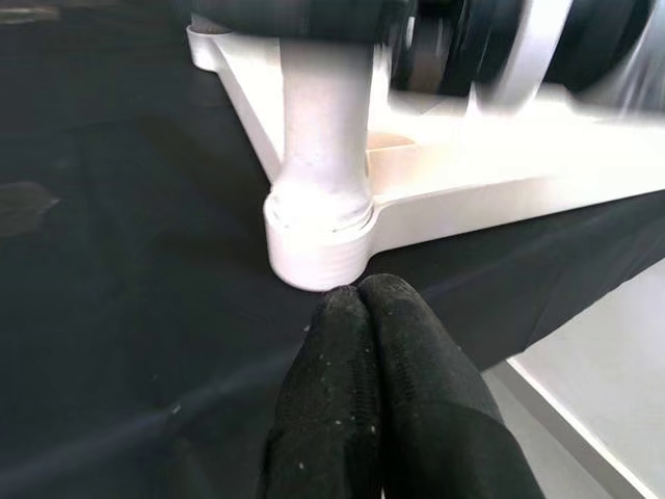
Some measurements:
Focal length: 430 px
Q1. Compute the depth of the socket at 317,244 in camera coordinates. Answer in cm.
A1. It's roughly 20.1 centimeters from the lens.

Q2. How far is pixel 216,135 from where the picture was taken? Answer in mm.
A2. Roughly 329 millimeters.

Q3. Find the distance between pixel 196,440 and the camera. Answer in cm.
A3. Around 18.1 centimeters.

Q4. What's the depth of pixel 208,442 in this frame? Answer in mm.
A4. Depth: 185 millimeters.

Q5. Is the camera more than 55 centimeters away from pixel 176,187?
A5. no

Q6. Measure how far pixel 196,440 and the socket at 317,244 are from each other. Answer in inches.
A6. Straight line: 4.0 inches.

